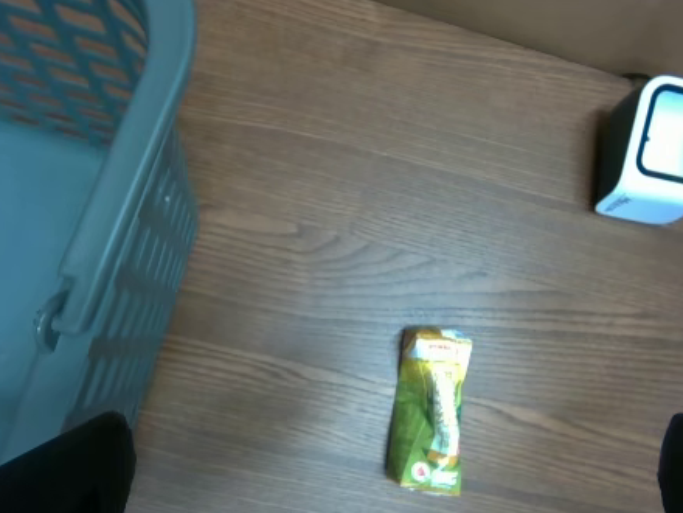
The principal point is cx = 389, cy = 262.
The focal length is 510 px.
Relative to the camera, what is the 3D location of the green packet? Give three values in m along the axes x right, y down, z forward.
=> (0.027, 0.158, 0.415)
